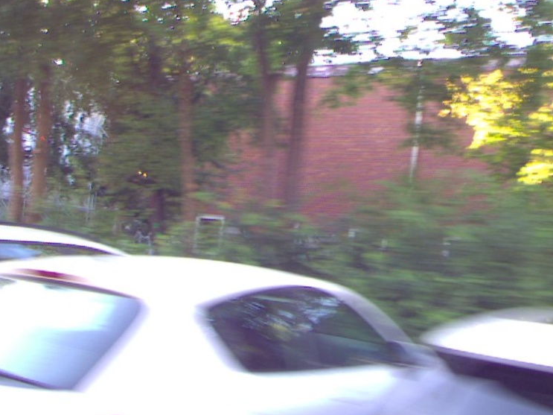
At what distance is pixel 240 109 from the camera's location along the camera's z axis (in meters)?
11.3

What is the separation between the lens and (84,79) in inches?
414

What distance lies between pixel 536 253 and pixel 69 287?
408 centimetres

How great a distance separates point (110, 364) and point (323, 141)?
24607mm

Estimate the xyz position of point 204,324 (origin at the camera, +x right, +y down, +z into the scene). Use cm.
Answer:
(-28, 44, 285)

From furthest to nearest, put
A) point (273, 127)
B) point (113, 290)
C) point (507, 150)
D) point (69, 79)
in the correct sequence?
point (507, 150), point (69, 79), point (273, 127), point (113, 290)

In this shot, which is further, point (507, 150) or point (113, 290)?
point (507, 150)

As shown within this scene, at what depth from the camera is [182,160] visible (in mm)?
11215

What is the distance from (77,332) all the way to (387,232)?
224 inches

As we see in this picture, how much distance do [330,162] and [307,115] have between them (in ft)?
58.4

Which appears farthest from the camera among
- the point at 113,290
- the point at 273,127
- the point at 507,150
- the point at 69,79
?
the point at 507,150

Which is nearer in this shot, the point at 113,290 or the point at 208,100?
the point at 113,290

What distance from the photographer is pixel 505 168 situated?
2202 cm

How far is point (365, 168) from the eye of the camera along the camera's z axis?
89.6ft

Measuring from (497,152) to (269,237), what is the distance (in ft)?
46.0

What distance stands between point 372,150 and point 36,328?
25019 mm

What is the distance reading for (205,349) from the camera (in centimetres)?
280

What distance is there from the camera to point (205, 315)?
288 cm

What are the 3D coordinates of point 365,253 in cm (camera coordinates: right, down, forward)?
(97, 48, 795)

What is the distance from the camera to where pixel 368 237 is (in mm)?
8115

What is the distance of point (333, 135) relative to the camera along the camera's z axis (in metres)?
28.3

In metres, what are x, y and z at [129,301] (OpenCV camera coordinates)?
(-0.54, 0.33, 2.71)

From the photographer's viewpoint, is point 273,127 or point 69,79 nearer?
point 273,127
